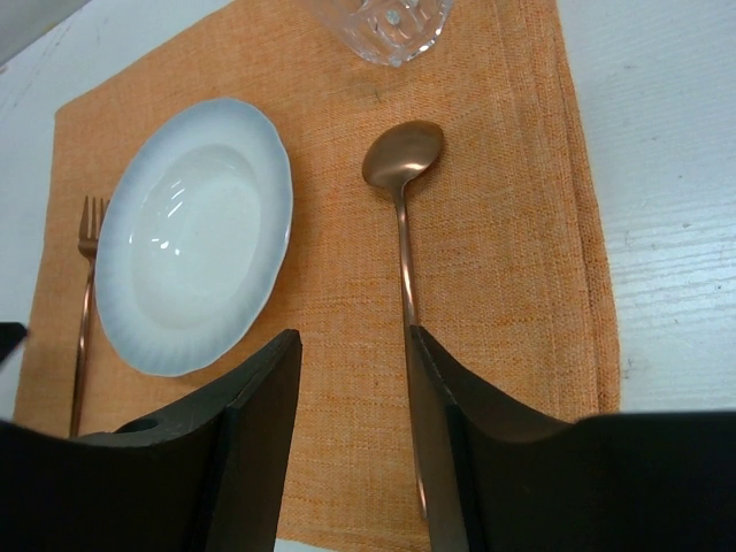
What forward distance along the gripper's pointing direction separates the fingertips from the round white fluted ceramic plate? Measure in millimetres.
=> 154mm
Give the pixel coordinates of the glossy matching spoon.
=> x=404, y=156
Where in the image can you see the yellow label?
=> no yellow label visible
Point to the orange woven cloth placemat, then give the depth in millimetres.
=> x=496, y=266, 219mm
